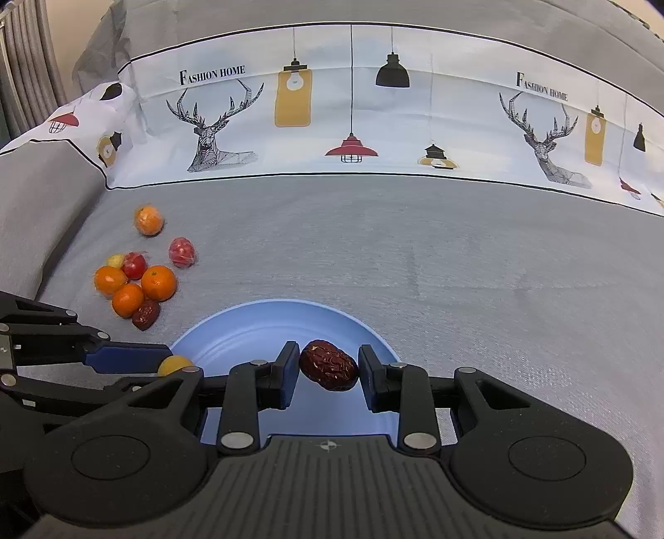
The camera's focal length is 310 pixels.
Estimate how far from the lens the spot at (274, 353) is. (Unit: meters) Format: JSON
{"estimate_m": 0.242}
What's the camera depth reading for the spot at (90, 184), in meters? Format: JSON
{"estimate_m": 0.390}
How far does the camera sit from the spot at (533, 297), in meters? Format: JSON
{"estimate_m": 0.267}
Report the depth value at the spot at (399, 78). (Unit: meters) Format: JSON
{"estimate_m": 0.435}
